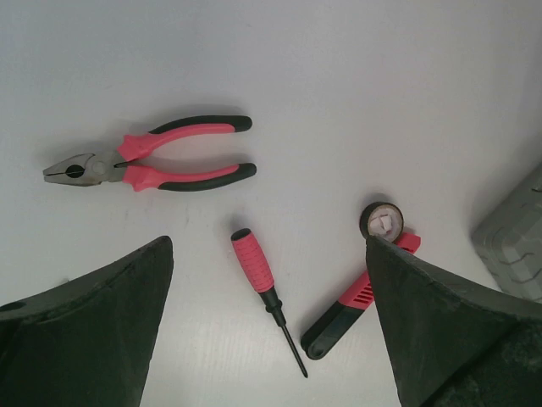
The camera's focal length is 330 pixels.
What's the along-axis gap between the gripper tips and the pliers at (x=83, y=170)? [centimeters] 9.6 cm
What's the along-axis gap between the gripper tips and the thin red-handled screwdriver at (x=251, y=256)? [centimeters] 6.3 cm
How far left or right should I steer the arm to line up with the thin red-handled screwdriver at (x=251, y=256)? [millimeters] left 16 mm
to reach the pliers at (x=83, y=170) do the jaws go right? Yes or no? no
